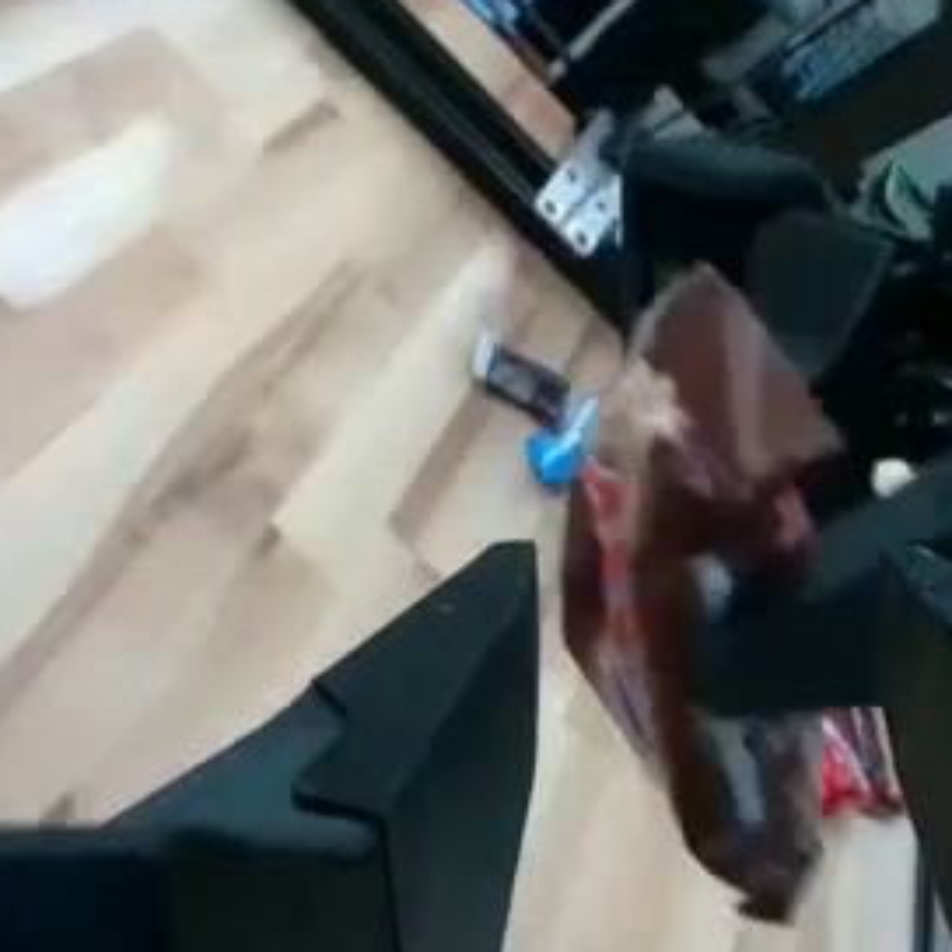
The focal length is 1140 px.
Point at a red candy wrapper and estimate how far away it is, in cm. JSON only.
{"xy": [687, 519], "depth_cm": 12.4}
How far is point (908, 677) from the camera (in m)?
0.10
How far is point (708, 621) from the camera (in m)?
0.13
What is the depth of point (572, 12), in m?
1.99
